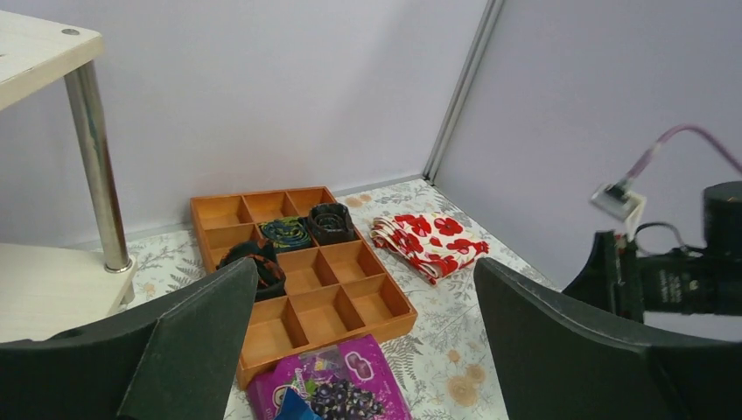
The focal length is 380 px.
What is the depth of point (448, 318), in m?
0.637
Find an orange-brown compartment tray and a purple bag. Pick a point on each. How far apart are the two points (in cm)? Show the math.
Orange-brown compartment tray: pixel (344, 302), depth ≈ 56.8 cm
Purple bag: pixel (339, 376), depth ≈ 42.9 cm
Gap across the image ≈ 5.3 cm
Depth gap = 56.8 - 42.9 = 13.9 cm
Total distance = √(gap across the image² + depth gap²) = √(5.3² + 13.9²) = 14.9 cm
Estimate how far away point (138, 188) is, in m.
0.592
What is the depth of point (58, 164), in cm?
50.2
